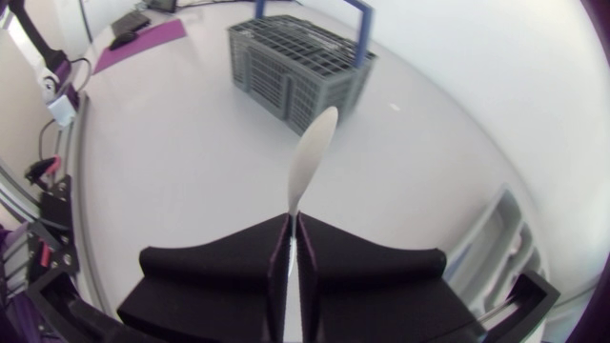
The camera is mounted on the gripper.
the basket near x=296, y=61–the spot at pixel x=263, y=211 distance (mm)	194
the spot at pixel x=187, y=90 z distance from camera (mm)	380
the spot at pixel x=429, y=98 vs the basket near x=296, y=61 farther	spot at pixel x=429, y=98
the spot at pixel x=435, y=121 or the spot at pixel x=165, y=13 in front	spot at pixel x=435, y=121
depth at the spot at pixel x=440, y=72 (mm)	514
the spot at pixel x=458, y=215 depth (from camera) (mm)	287
